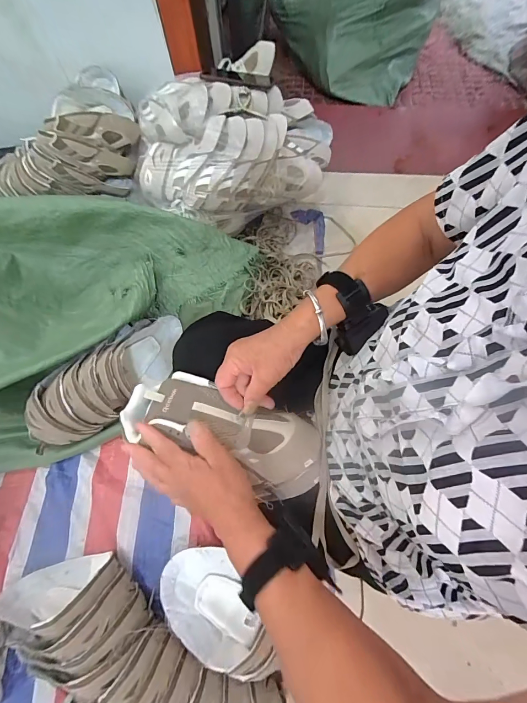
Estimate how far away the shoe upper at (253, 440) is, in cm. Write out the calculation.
Endpoints: (131, 394), (319, 477)
Real size ~ 24.6 cm
Size in the image = sqrt((319 - 131)**2 + (477 - 394)**2) = 206 px
Focal length ~ 330 px
Depth = focal length * real size / size in the image = 330 * 24.6 / 206 = 39.4 cm
